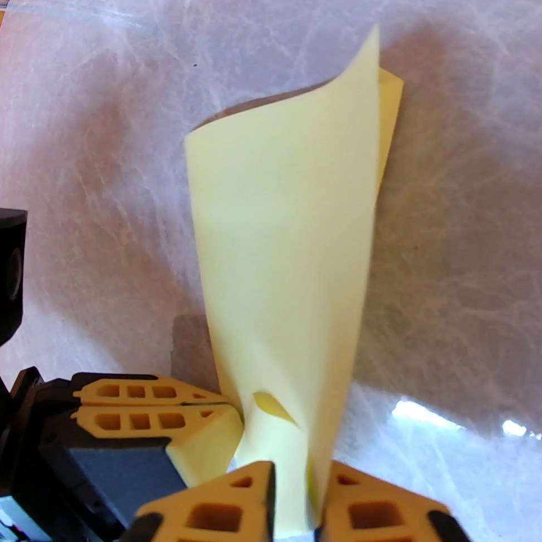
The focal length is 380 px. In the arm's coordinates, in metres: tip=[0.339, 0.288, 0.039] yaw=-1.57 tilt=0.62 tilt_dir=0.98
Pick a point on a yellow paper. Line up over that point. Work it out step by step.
Yellow paper: at (284, 177)
Going straight down, the gripper lands at: (347, 408)
Offset right in the picture ≈ -0.020 m
Offset up in the picture ≈ 0.075 m
Picture right, in the arm's axes = (cos(yaw), sin(yaw)) = (cos(-1.57), sin(-1.57)) = (0.001, -1.000)
Picture up, in the arm's axes = (-sin(yaw), cos(yaw)) = (1.000, 0.001)
Move = offset right · picture right + offset up · picture up = -0.020 · (0.001, -1.000) + 0.075 · (1.000, 0.001) = (0.075, 0.020) m
Target = tip + move = (0.339, 0.288) + (0.075, 0.020) = (0.414, 0.308) m
Length of the move = √(0.075² + 0.020²) = 0.078 m
Lined up to begin with (within 0.02 m)? 0.078 ≥ 0.02, so no
